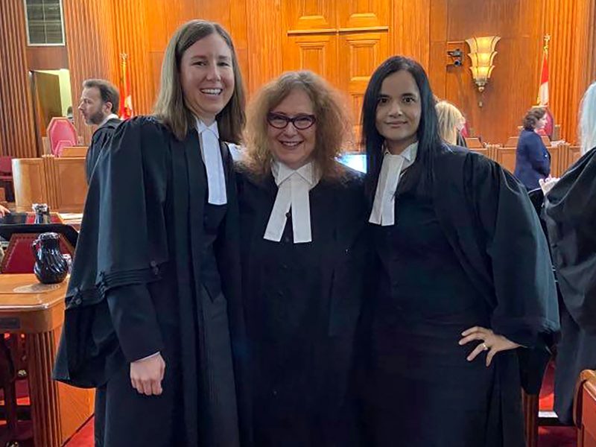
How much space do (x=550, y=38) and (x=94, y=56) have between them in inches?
314

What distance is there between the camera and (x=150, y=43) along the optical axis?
11211 mm

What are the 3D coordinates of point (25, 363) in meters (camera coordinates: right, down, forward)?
(-1.40, 0.72, 3.06)

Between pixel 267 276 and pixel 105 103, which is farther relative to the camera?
pixel 105 103

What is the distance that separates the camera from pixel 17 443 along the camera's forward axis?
2875 mm

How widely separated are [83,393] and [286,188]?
185cm

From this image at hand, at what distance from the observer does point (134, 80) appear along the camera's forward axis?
11.2 meters

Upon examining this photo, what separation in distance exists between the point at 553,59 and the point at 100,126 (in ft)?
27.5

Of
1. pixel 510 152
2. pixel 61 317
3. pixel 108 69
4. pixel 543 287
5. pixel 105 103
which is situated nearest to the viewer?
pixel 543 287

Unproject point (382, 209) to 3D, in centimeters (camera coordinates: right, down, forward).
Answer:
(27, -4, 192)

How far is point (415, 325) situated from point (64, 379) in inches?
43.2

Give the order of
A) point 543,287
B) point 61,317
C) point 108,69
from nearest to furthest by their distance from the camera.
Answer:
1. point 543,287
2. point 61,317
3. point 108,69

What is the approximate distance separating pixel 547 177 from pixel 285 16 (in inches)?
245

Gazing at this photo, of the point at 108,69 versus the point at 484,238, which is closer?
the point at 484,238

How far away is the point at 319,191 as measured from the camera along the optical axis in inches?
81.9

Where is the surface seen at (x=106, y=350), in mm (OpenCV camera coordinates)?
(-567, 377, 1771)

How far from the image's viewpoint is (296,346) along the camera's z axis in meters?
2.07

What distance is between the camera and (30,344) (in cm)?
270

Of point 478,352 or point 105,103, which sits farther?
point 105,103

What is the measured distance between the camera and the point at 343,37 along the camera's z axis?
11141mm

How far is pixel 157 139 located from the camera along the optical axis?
177 centimetres

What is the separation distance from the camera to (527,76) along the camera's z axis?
10.6 metres

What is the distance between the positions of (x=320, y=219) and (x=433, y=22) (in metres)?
9.61
